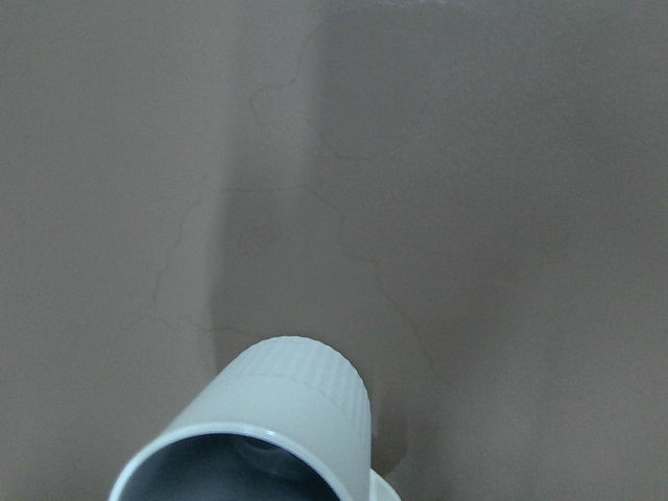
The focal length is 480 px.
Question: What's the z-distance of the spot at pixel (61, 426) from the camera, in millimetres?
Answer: Its depth is about 254 millimetres.

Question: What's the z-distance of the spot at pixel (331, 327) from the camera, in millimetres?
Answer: Its depth is about 232 millimetres.

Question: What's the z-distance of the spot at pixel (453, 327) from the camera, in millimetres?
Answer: Its depth is about 226 millimetres.

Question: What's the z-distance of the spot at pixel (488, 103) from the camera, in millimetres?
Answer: Its depth is about 212 millimetres.

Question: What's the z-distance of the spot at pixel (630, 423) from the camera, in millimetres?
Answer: Its depth is about 223 millimetres.

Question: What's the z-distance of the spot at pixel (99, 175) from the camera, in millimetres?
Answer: Its depth is about 235 millimetres.

